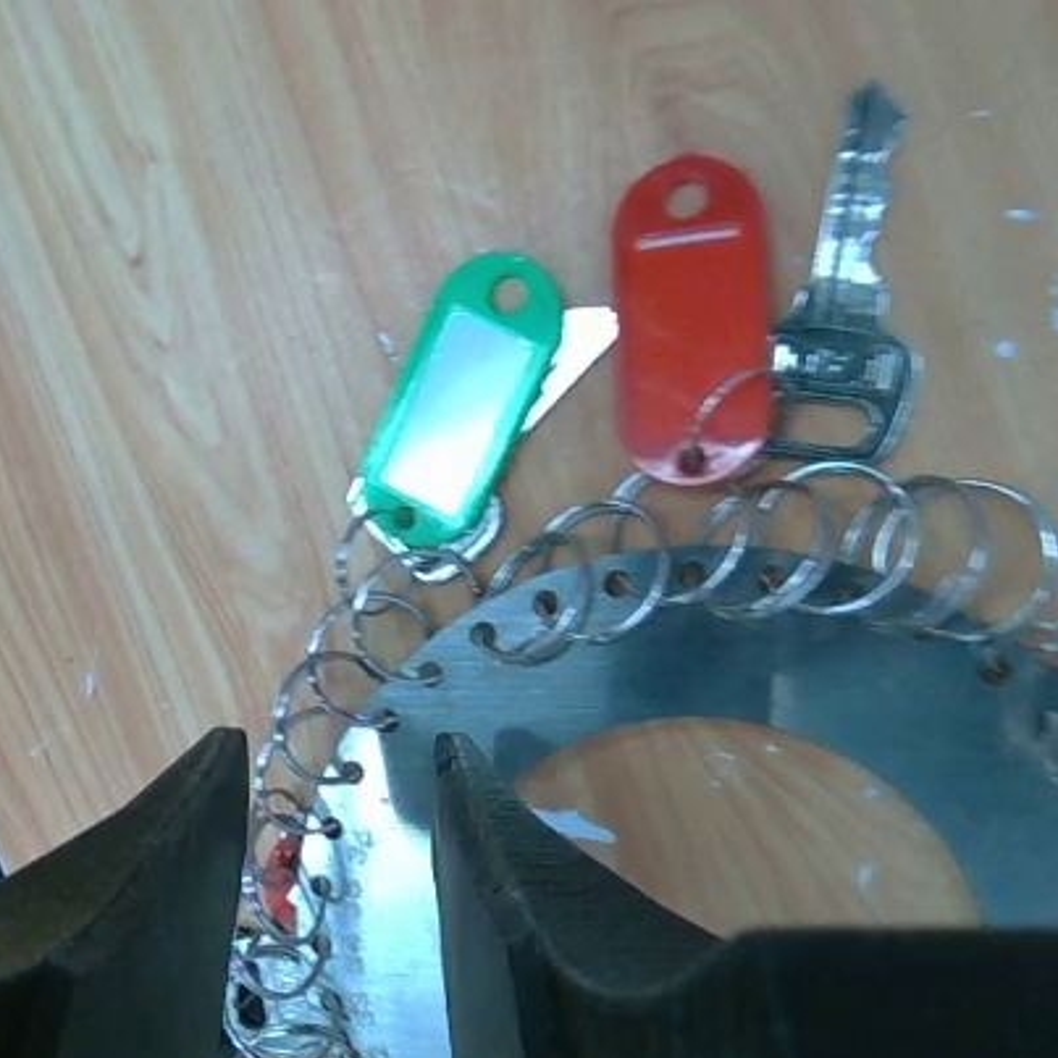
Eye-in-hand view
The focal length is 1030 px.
The green tag seen at x=444, y=439: which way does the red tag seen at x=694, y=303 have to move to get there, right or left?
Left.
Does the green tag seen at x=444, y=439 exceed the width that fits between gripper fingers opened to 0.009m? True or false?
True.
Estimate the width of the red tag seen at x=694, y=303: is it below 0.0097m? True or false?
False.
